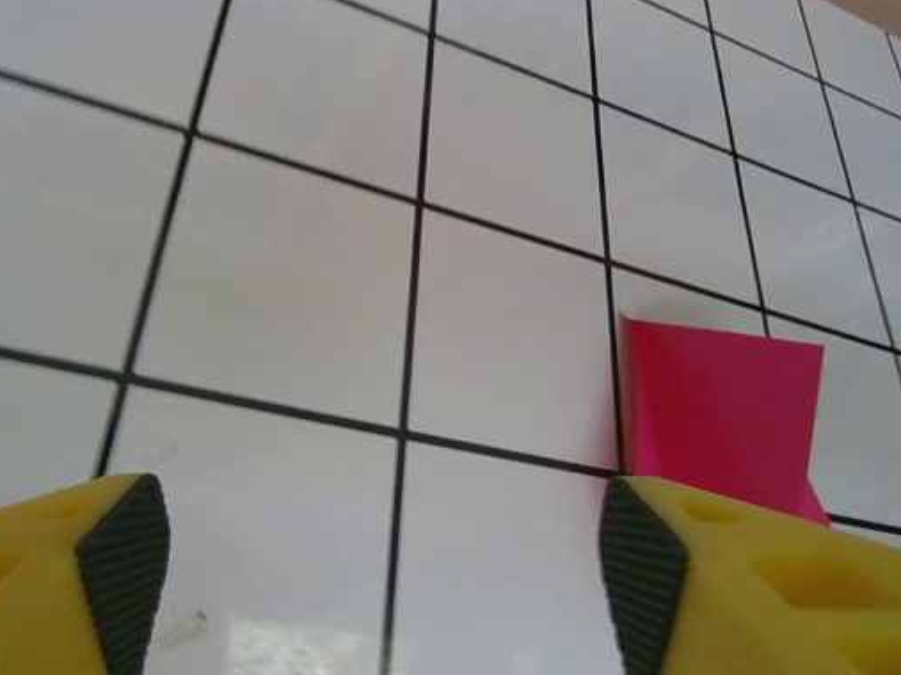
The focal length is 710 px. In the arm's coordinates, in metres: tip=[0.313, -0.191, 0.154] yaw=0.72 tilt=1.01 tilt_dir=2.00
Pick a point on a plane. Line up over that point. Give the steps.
Plane: pixel (724, 411)
Going straight down, the gripper lands at: (183, 568)
Gap right in the picture ≈ 0.213 m
Gap up in the picture ≈ 0.065 m
Picture right, in the arm's axes = (cos(yaw), sin(yaw)) = (cos(0.72), sin(0.72)) = (0.752, 0.659)
Picture up, in the arm's axes = (-sin(yaw), cos(yaw)) = (-0.659, 0.752)
Move = gap right × picture right + gap up × picture up = 0.213 × (0.752, 0.659) + 0.065 × (-0.659, 0.752) = (0.117, 0.189) m
New position = tip + move = (0.313, -0.191) + (0.117, 0.189) = (0.430, -0.002) m
Length of the move = √(0.117² + 0.189²) = 0.222 m
Lined up already (within 0.02 m)? 0.222 ≥ 0.02, so no
